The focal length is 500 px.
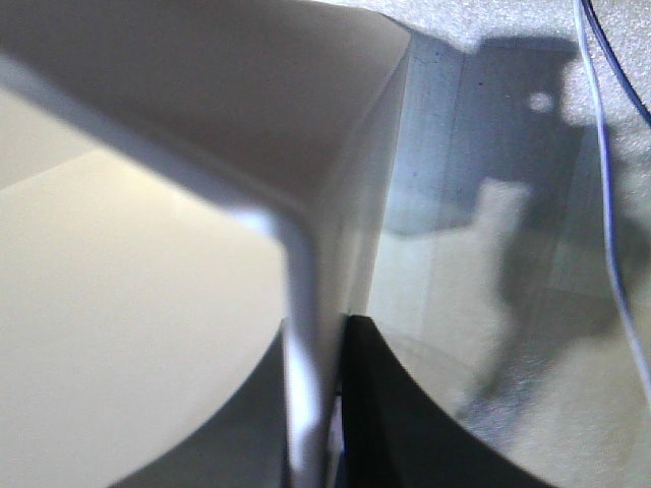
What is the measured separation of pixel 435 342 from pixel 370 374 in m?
0.64

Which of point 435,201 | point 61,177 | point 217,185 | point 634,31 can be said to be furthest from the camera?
point 435,201

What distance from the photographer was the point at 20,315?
0.888 feet

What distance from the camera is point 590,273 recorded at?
0.60 metres

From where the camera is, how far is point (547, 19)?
52.3 centimetres

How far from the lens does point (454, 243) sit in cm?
63.3

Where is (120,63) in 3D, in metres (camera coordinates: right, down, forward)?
(-0.036, -0.029, 0.090)

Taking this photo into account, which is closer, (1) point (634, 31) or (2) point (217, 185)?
(2) point (217, 185)

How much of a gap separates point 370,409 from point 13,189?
393 millimetres

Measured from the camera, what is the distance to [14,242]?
0.33 metres

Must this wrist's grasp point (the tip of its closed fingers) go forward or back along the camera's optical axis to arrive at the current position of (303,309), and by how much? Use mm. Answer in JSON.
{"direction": "back", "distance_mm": 43}

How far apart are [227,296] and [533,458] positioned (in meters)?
0.60

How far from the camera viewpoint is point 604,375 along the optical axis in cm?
63.0

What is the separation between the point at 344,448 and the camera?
0.08 metres

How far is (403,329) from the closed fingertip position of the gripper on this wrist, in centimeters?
60.8

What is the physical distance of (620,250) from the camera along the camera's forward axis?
58.2cm

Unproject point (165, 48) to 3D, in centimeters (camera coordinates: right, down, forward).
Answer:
(-3.3, -3.7, 10.4)

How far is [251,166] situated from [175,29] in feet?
0.19

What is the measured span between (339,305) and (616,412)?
710 millimetres

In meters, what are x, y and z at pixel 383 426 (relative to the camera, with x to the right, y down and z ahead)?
(0.008, 0.029, 0.073)

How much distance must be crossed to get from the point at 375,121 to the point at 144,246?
0.876 ft

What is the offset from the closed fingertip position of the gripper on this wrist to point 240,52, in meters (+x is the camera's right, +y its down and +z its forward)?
(-0.021, -0.073, 0.004)

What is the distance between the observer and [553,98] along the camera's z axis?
547 mm

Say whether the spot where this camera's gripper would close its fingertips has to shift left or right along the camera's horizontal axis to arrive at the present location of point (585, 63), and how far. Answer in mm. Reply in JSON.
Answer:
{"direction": "right", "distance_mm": 264}

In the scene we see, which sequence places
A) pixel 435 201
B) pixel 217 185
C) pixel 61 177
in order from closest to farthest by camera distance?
pixel 217 185
pixel 61 177
pixel 435 201

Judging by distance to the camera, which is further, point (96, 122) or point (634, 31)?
point (634, 31)

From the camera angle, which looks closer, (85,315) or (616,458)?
(85,315)
